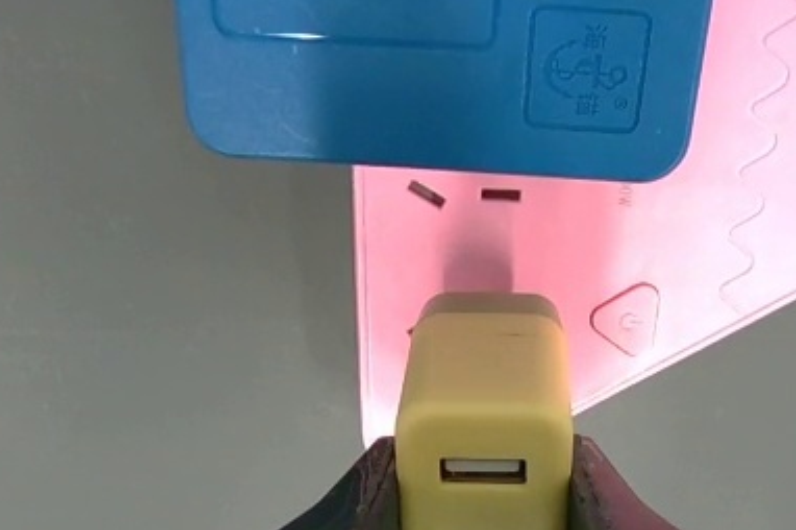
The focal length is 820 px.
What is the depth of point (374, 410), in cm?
19.4
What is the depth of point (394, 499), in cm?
11.7
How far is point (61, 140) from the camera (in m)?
0.170
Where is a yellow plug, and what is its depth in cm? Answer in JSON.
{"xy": [484, 432], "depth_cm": 11.6}
